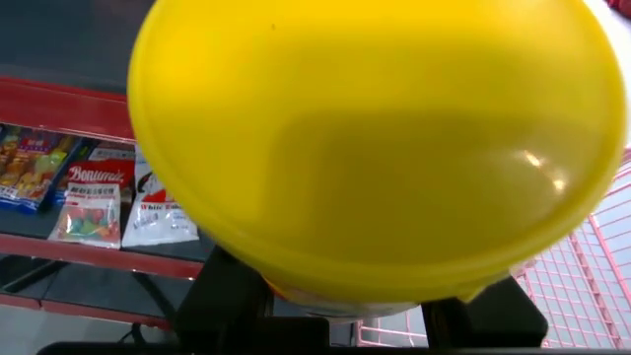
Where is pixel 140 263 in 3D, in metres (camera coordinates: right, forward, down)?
(-0.324, 0.614, 0.161)

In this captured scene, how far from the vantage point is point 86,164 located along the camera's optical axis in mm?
644

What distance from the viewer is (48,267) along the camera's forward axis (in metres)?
0.930

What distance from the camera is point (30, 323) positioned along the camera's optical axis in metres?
0.977

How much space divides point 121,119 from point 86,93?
0.104 feet

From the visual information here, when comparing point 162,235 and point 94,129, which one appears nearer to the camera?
point 94,129

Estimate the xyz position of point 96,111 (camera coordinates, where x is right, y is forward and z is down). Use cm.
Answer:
(-17.2, 25.9, -5.4)

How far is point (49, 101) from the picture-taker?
0.258 m

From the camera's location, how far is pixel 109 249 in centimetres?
60.1

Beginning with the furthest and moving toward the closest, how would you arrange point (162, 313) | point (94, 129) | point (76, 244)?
point (162, 313)
point (76, 244)
point (94, 129)

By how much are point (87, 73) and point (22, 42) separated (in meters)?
0.073

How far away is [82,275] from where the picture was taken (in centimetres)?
93.9

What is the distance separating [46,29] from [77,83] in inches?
3.39

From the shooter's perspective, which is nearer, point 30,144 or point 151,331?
point 30,144

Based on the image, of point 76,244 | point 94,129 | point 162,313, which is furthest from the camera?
point 162,313

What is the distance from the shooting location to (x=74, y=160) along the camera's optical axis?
2.153ft

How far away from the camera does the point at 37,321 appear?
979 mm

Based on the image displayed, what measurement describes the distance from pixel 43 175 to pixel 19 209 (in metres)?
0.073

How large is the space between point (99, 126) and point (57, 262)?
924 mm

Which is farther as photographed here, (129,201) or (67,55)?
(129,201)

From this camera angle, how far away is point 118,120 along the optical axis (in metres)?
0.262

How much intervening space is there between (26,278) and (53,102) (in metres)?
0.939

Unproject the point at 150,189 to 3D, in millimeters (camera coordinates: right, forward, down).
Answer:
(-310, 624, 21)
